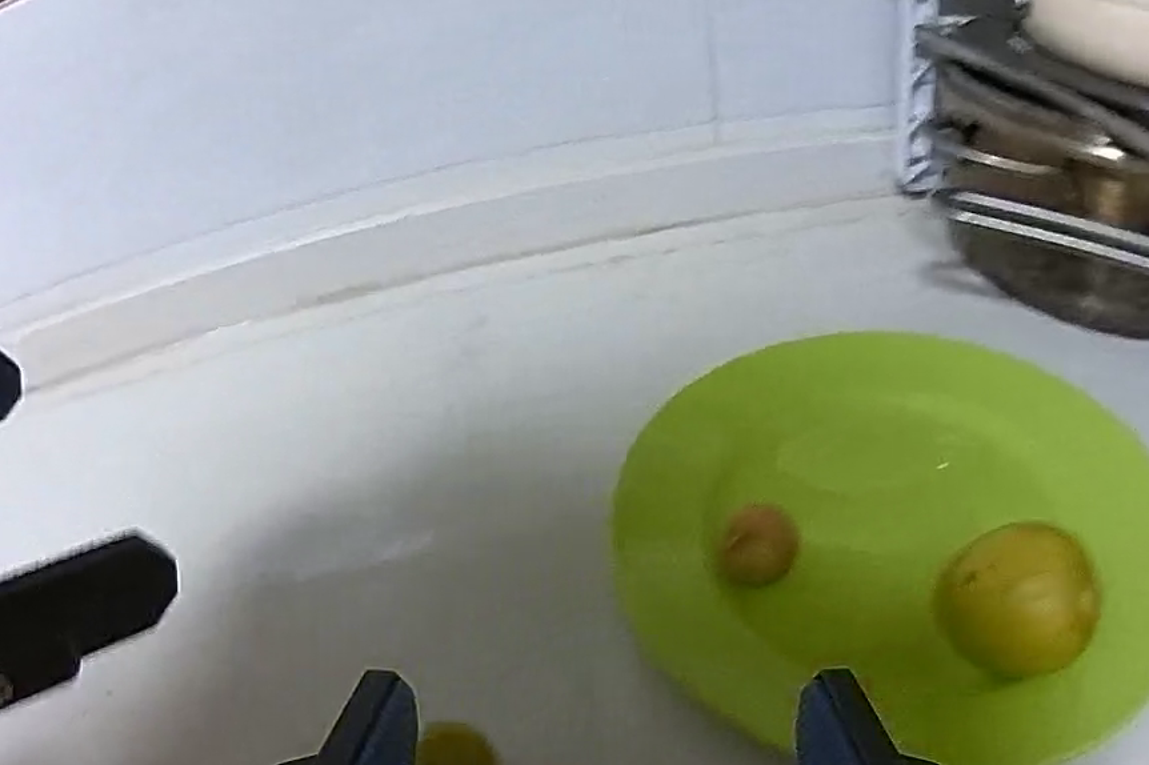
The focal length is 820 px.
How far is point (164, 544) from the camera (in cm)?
33.4
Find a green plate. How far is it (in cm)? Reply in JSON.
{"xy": [888, 387], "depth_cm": 34.6}
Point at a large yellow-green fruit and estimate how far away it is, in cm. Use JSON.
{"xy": [1020, 596], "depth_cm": 21.4}
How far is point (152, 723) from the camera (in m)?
0.26
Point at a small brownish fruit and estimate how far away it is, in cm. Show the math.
Pixel: (755, 545)
Endpoints: (715, 546), (799, 546)
Size in pixels = 799 - 715 = 84 px
True size ~ 2.8 cm
Depth = focal length * true size / size in pixels = 820 * 2.8 / 84 = 27.3 cm
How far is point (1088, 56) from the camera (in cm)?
31.4
